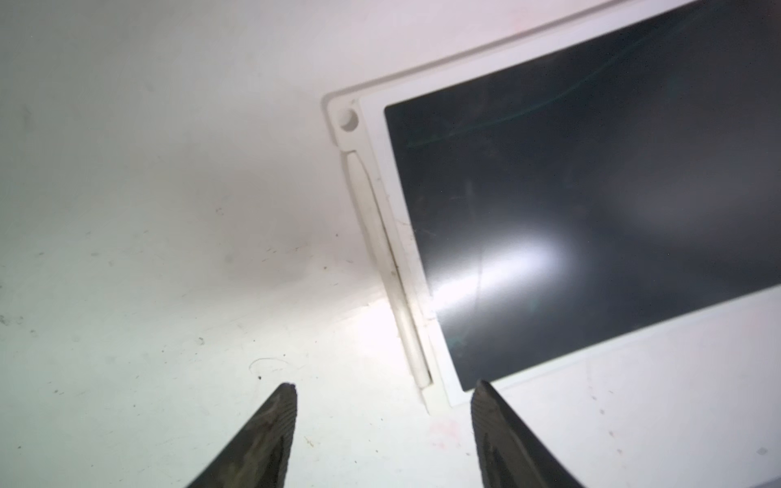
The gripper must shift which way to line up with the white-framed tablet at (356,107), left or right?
Left.

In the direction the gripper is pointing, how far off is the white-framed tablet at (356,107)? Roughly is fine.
6 cm.

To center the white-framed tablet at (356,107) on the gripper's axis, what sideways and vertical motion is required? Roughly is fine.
1 cm to the left and 8 cm up.

